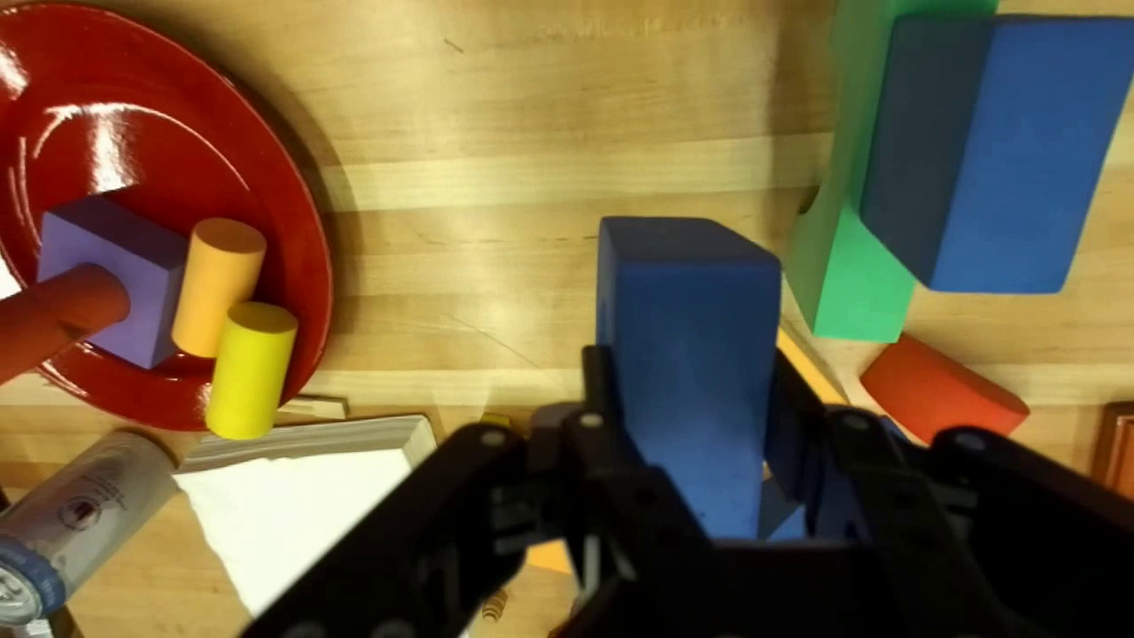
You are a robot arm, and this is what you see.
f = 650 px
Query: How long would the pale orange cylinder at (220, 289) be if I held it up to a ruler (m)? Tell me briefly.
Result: It comes to about 0.082 meters.
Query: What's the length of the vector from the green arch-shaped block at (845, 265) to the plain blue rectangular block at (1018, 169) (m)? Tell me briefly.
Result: My estimate is 0.093 meters.
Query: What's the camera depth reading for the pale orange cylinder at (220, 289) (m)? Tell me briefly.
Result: It's roughly 0.361 meters from the lens.
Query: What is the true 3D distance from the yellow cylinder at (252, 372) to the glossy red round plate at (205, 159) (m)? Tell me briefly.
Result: About 0.124 meters, straight-line.
